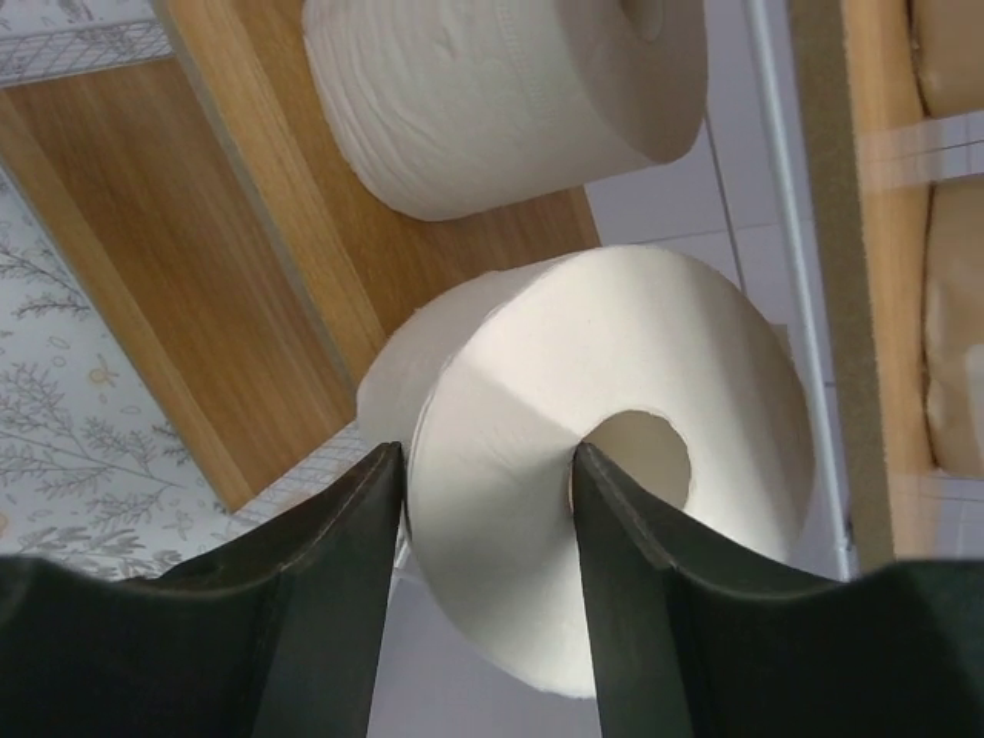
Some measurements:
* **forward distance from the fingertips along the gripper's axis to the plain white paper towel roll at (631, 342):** 0.014 m
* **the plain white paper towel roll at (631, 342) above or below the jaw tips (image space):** above
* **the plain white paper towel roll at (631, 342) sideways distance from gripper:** right 0.033 m
